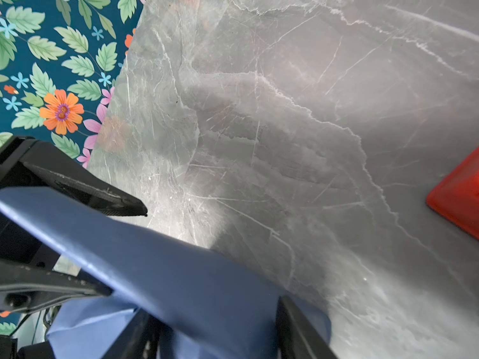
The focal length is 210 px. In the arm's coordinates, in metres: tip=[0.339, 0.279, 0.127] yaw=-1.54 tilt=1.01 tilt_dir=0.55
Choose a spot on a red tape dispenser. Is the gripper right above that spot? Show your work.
Red tape dispenser: pixel (470, 198)
Going straight down, the gripper lands at: (216, 306)
Error right in the image: about 0.100 m
Error up in the image: about 0.042 m
Image right, in the arm's axes = (cos(yaw), sin(yaw)) = (cos(-1.54), sin(-1.54)) = (0.031, -1.000)
Image up, in the arm's axes = (-sin(yaw), cos(yaw)) = (1.000, 0.031)
Move = error right * image right + error up * image up = 0.100 * (0.031, -1.000) + 0.042 * (1.000, 0.031) = (0.045, -0.099) m
Target = tip + move = (0.339, 0.279) + (0.045, -0.099) = (0.384, 0.180) m
Length of the move = sqrt(0.045^2 + (-0.099)^2) = 0.109 m
Lined up (within 0.02 m)? 0.109 >= 0.02, so no
